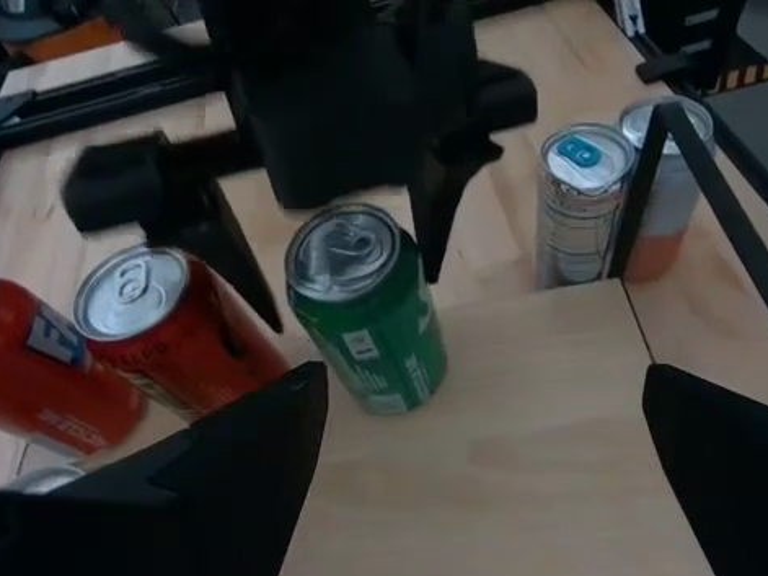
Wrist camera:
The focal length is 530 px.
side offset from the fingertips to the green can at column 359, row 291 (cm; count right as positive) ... -4.7
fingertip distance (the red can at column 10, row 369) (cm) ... 26.7
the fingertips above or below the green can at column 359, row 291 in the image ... below
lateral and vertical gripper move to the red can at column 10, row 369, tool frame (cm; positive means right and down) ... (-22.3, 6.4)
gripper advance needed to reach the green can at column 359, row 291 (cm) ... 11.7
